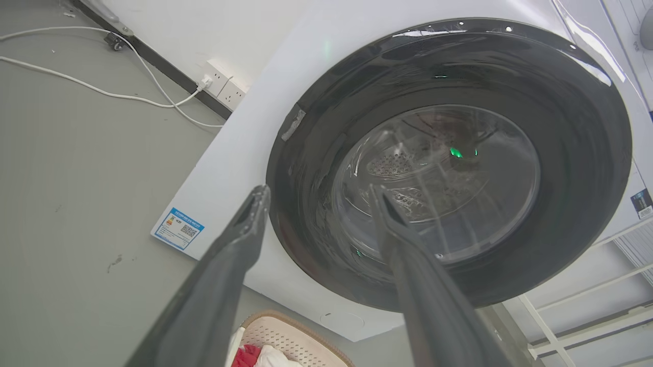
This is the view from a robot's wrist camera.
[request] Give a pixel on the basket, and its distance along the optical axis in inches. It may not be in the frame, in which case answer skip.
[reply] (291, 339), 19.7 in
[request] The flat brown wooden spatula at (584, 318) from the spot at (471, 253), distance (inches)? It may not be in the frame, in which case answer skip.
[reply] skip
